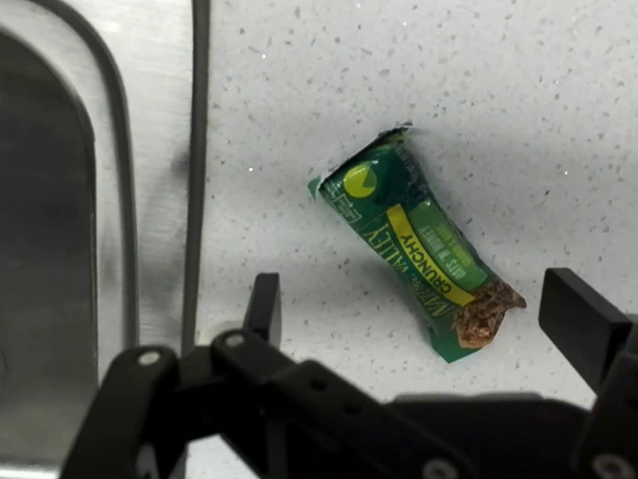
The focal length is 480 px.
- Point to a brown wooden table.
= not in this picture
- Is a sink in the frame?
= yes
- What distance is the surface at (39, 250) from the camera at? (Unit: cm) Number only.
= 37.1
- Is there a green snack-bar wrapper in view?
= yes
